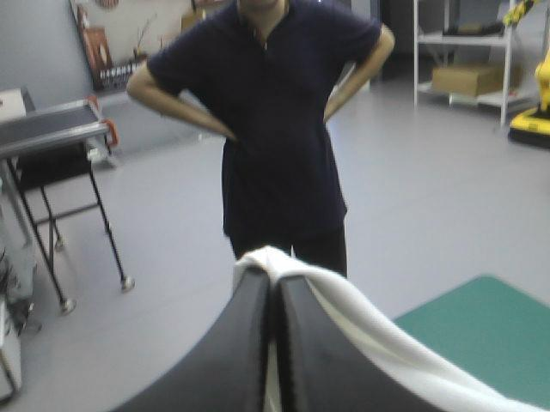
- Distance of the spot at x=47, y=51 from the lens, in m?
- Close to 4.91 m.
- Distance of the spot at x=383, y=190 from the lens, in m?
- Looks like 3.44 m.
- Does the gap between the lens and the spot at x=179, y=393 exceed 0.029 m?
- yes
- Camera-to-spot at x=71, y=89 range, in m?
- About 5.10 m.
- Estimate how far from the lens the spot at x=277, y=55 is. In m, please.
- That's 1.11 m.
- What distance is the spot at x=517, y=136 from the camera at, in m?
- Estimated at 3.94 m.
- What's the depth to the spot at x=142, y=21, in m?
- I'd say 5.13 m.
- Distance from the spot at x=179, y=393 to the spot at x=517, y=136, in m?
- Close to 4.52 m.
